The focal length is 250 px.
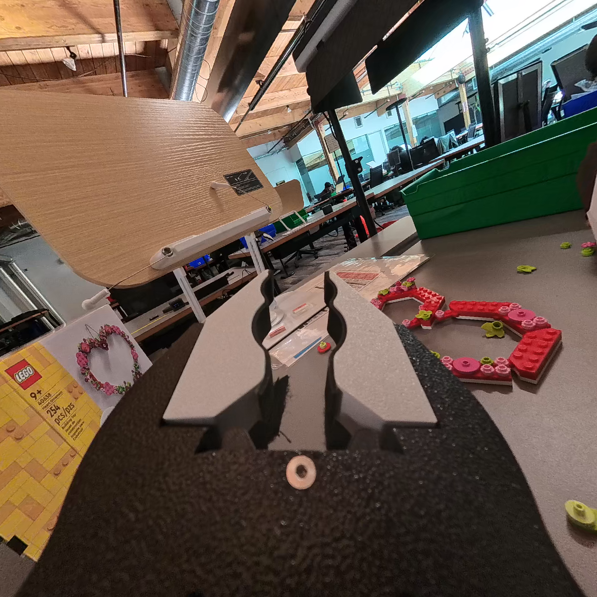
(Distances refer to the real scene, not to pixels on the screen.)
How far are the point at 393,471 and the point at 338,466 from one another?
11 mm

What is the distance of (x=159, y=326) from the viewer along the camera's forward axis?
4.487 feet

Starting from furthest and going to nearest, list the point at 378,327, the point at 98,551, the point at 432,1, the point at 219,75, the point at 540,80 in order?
the point at 219,75, the point at 540,80, the point at 432,1, the point at 378,327, the point at 98,551

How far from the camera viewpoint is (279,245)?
1.82m

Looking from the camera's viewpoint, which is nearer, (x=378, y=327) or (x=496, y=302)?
(x=378, y=327)

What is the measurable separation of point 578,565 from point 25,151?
0.48 meters

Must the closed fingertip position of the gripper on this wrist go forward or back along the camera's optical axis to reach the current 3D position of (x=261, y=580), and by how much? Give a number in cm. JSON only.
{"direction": "back", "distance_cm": 11.4}

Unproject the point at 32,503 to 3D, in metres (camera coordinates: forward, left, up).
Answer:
(0.172, 0.183, -0.141)

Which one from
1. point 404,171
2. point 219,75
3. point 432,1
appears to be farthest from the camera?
point 404,171

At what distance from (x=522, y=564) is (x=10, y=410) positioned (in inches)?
11.21

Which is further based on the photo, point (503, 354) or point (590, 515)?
point (503, 354)

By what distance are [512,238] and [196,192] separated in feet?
1.47

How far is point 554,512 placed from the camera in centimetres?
10.7

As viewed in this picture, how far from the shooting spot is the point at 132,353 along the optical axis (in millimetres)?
353

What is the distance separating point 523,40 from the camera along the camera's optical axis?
4304 millimetres

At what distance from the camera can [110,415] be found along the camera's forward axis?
6.3 cm

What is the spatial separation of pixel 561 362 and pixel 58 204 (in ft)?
1.46

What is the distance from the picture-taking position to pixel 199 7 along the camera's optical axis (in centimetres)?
207.5

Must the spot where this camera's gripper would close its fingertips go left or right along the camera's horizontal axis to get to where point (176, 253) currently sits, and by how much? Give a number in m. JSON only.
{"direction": "left", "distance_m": 0.141}

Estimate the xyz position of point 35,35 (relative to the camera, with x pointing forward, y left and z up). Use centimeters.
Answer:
(215.8, 226.5, 226.5)

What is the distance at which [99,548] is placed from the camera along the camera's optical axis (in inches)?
1.59

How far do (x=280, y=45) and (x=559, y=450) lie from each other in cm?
577.7

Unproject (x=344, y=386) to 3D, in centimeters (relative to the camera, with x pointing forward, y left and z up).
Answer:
(7.1, -1.3, -2.5)

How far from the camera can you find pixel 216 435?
6.4cm

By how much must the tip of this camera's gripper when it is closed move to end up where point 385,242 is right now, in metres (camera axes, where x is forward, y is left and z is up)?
(0.432, -0.203, 0.114)

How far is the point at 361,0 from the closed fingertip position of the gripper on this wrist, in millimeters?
505
